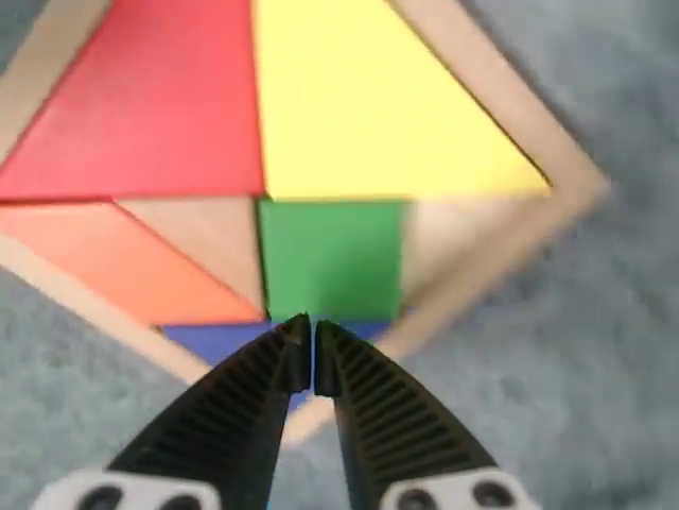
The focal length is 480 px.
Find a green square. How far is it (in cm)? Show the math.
Position in the image: (331, 254)
Endpoints: (263, 260), (400, 260)
Size in the image = 400 − 263 = 137 px
Actual size ≈ 3.7 cm
Distance from the camera = focal length × actual size ÷ size in the image = 480 × 3.7 ÷ 137 = 13.0 cm
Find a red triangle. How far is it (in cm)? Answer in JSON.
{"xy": [150, 116], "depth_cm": 11.4}
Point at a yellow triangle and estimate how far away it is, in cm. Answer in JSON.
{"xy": [368, 119], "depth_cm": 11.4}
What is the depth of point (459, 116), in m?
0.114
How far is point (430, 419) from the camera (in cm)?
9.2
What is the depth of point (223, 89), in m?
0.112
